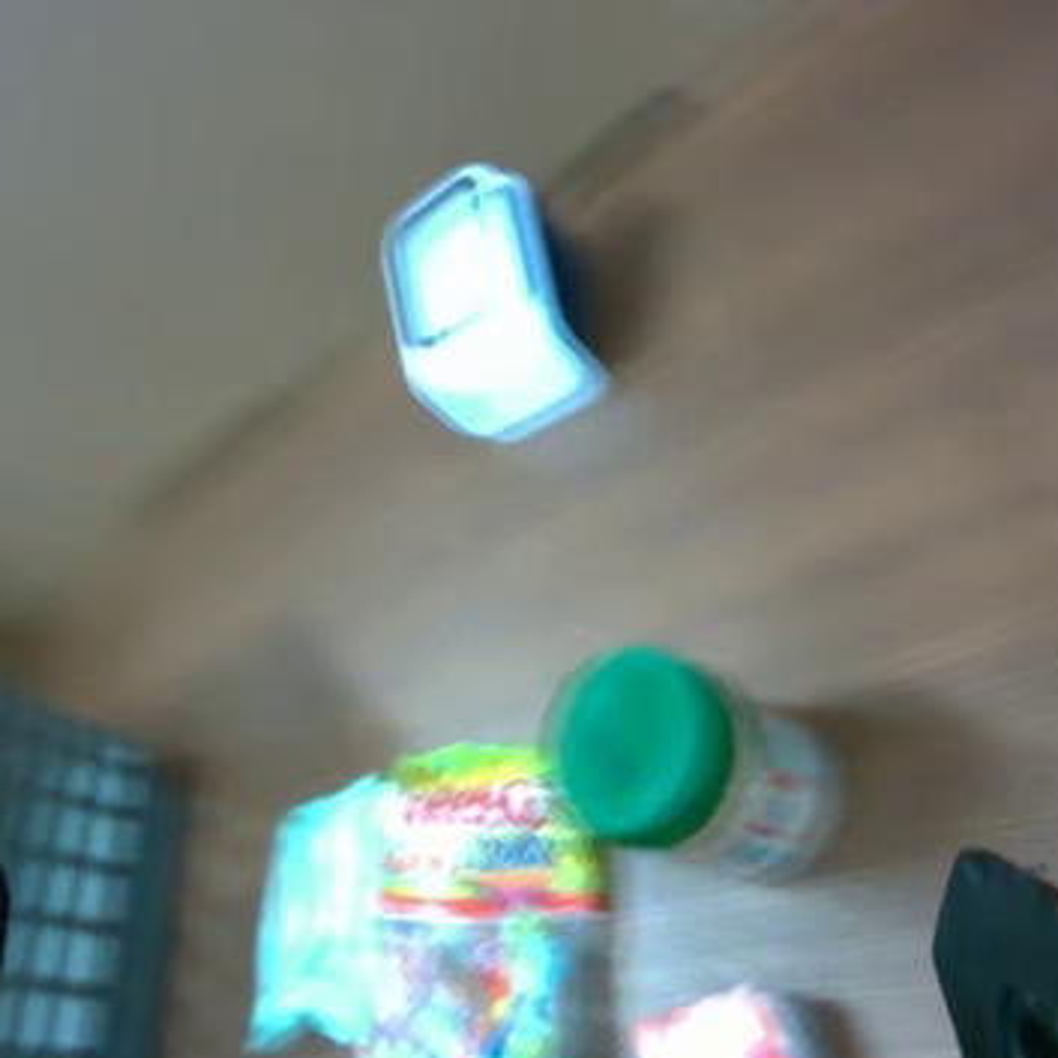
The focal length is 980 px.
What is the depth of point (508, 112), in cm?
58.4
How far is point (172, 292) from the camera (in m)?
0.695
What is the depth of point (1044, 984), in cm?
7.7
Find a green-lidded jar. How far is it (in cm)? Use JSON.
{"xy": [696, 777], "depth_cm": 29.7}
